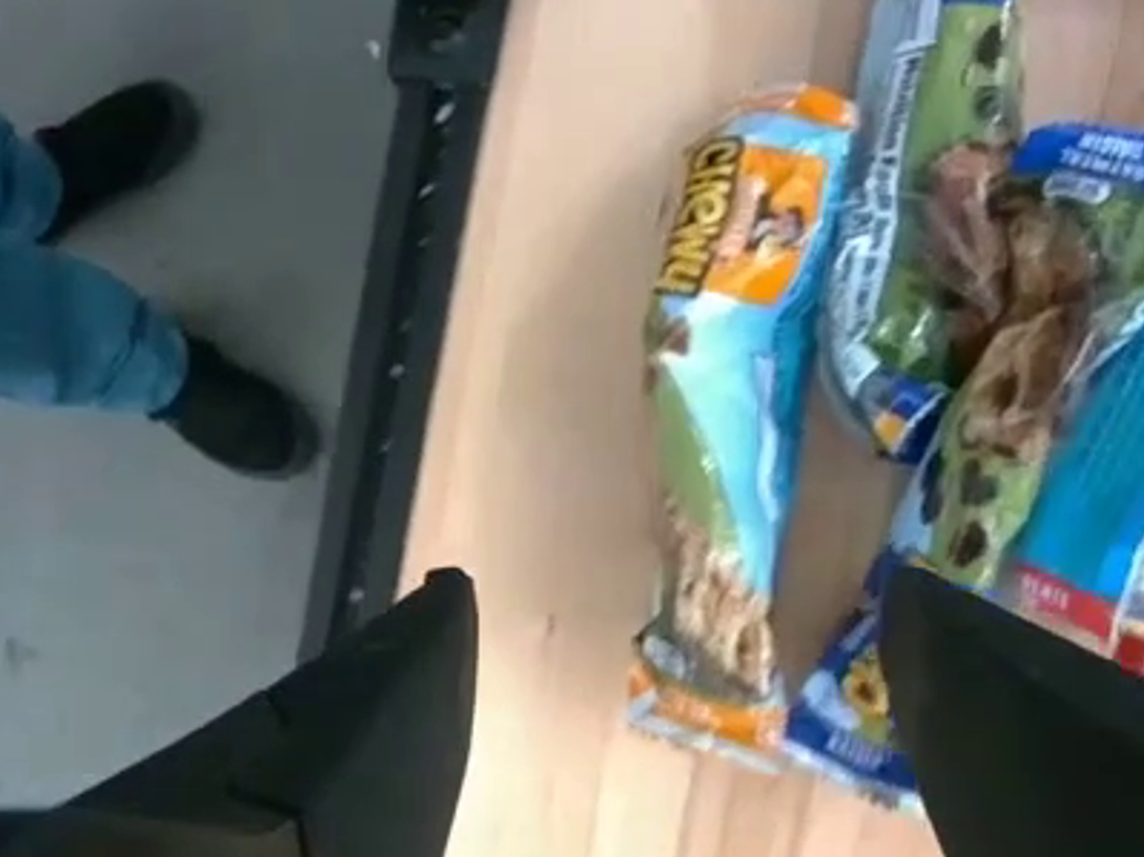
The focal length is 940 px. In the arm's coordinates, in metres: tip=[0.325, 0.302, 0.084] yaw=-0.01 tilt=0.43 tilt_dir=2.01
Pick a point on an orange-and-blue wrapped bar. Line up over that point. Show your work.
Orange-and-blue wrapped bar: pixel (723, 494)
Spot straight below the gripper: (738, 566)
Offset right in the image ≈ -0.002 m
Offset up in the image ≈ 0.013 m
Image right, in the arm's axes = (cos(yaw), sin(yaw)) = (cos(-0.01), sin(-0.01)) = (1.000, -0.010)
Image up, in the arm's axes = (-sin(yaw), cos(yaw)) = (0.010, 1.000)
Move = offset right · image right + offset up · image up = -0.002 · (1.000, -0.010) + 0.013 · (0.010, 1.000) = (-0.002, 0.013) m
New position = tip + move = (0.325, 0.302) + (-0.002, 0.013) = (0.323, 0.315) m
Length of the move = √((-0.002)² + 0.013²) = 0.013 m
Lined up to begin with (within 0.02 m)? 0.013 < 0.02, so yes
